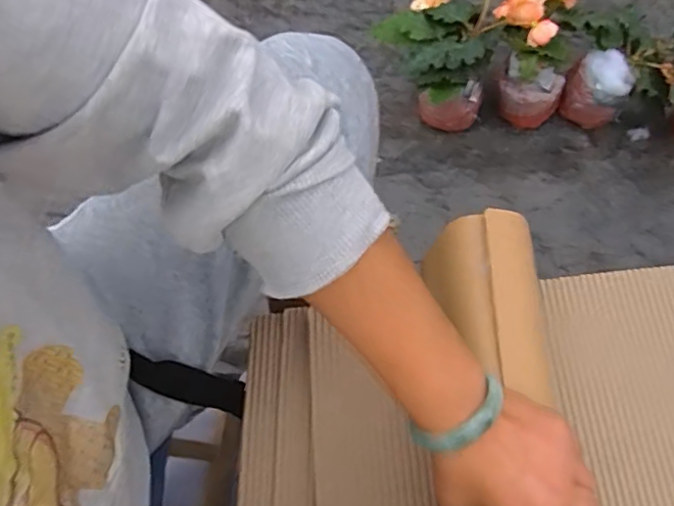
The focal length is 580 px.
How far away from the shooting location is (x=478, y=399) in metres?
0.321

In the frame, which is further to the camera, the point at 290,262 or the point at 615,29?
the point at 615,29

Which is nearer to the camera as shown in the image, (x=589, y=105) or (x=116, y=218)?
(x=116, y=218)

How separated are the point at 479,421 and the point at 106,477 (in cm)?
19.9

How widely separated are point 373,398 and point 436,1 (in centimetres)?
62.5

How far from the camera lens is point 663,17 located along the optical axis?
96.7cm

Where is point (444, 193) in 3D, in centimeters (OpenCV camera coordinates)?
(16.5, -8.8, 86.4)

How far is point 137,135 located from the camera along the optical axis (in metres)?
0.244

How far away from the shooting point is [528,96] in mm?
837

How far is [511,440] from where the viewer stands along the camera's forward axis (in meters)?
0.321

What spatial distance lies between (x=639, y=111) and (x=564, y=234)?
232 mm

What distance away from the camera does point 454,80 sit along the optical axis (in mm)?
790

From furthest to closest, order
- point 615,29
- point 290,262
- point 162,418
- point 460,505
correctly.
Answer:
point 615,29, point 162,418, point 460,505, point 290,262

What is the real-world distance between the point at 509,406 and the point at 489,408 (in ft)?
0.077

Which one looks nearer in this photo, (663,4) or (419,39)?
(419,39)

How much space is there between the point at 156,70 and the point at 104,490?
0.726ft

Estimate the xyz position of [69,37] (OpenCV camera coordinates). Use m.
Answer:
(-0.085, -0.070, 0.207)

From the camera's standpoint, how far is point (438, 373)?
0.304m

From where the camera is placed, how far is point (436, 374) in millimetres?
304

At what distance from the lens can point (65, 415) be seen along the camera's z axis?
0.969ft

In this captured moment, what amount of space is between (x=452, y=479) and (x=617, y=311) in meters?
0.251

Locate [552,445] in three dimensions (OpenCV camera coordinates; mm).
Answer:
(125, 111, 320)

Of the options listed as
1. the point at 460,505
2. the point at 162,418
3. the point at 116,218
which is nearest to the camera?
the point at 460,505
